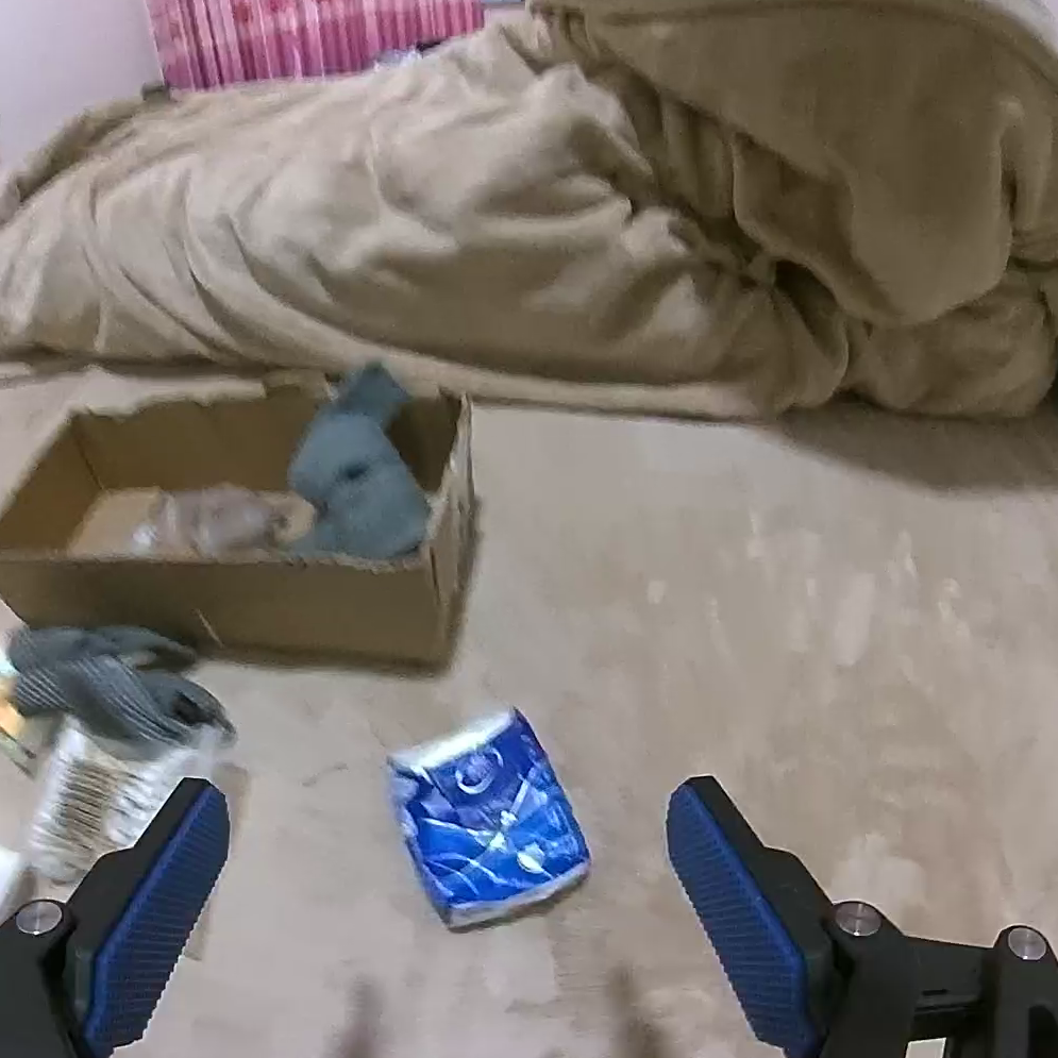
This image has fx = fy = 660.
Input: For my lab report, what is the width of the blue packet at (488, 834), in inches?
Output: I'd put it at 2.4 in.
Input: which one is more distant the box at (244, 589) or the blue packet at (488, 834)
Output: The box is more distant.
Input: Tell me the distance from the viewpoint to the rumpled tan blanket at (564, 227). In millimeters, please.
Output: Somewhere near 347 mm.
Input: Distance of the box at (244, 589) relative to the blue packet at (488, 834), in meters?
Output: 0.140 m
